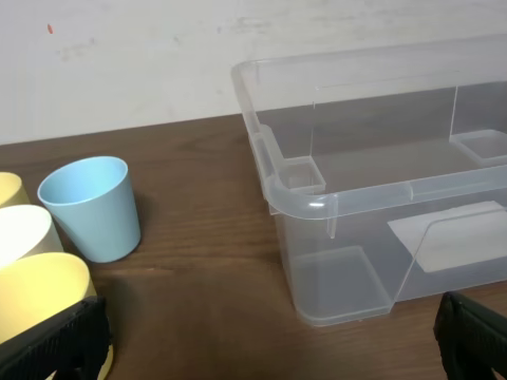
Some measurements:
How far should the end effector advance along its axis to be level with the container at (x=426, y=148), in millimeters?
Close to 370 millimeters.
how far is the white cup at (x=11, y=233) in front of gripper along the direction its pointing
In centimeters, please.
About 16.7 centimeters.
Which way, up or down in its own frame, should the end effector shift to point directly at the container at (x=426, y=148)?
Shift down.
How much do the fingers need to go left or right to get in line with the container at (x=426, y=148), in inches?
Looks like 8.6 inches right.
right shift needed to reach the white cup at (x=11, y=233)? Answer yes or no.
no
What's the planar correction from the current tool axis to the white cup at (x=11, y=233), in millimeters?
The gripper should go 212 millimeters left and 85 millimeters down.
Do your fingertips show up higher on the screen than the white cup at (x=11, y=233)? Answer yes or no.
No.
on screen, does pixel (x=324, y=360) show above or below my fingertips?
Pixel (x=324, y=360) appears below the fingertips in the picture.
